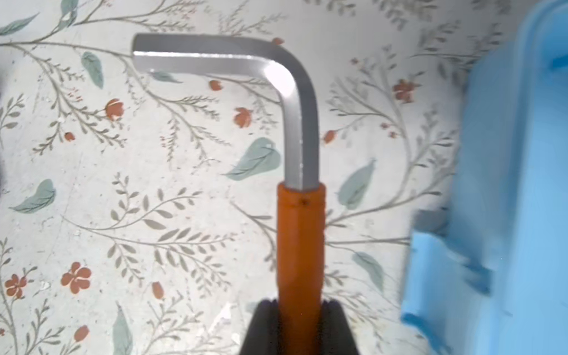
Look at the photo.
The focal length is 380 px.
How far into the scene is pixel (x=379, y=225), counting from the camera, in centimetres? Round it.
The z-distance from the camera to pixel (x=379, y=225) is 22 centimetres.
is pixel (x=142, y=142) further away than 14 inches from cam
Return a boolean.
false
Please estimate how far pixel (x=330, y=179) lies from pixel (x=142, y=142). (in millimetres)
The segment joining pixel (x=330, y=179) and pixel (x=142, y=142) has a length of 113 millimetres.
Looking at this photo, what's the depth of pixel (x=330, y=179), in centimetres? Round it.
The estimated depth of pixel (x=330, y=179) from the camera is 22 centimetres.
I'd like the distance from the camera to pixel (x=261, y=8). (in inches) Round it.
The distance from the camera to pixel (x=261, y=8) is 9 inches.
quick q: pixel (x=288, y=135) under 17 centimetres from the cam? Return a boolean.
true
